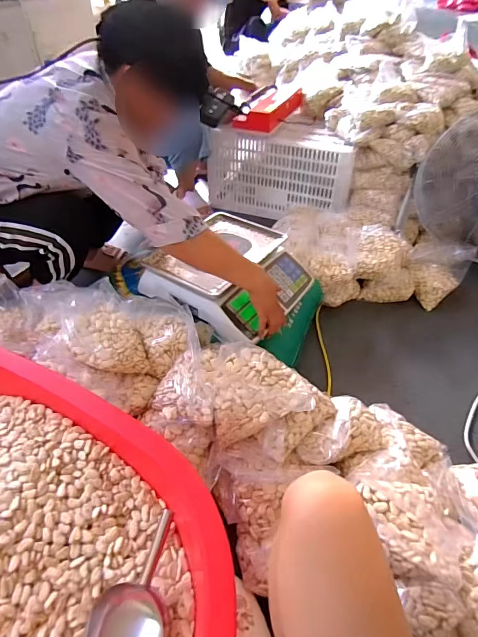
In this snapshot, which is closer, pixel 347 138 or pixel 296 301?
pixel 296 301

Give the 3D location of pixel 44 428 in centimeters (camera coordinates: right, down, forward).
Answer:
(-35.2, 20.0, 71.2)

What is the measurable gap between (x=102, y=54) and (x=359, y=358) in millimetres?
935

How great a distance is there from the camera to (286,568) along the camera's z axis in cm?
41.1

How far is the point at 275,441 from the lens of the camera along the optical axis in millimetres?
693

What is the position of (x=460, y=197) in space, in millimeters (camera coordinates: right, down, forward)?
(749, -408, 1328)

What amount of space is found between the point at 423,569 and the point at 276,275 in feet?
2.197

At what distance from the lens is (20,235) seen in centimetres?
91.1

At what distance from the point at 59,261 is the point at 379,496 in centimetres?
86.0

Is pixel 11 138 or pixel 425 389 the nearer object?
pixel 11 138

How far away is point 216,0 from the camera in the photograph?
1.291 meters

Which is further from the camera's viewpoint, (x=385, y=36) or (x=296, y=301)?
(x=385, y=36)

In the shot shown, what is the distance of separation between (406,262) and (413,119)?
50.9 centimetres

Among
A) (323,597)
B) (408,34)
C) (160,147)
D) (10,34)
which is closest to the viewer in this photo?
(323,597)

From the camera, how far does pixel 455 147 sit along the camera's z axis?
128.2cm

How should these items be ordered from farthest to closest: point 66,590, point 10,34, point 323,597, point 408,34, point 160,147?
point 10,34 > point 408,34 > point 160,147 > point 66,590 > point 323,597

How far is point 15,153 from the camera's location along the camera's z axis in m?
0.830

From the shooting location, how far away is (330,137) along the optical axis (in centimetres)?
142.8

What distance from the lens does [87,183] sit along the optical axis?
2.688 ft

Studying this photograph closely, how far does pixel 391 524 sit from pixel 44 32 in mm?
2770

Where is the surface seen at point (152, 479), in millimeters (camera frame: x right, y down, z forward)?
(-146, 271, 659)

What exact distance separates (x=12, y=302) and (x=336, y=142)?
1171 mm

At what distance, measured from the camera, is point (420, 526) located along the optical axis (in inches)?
23.98
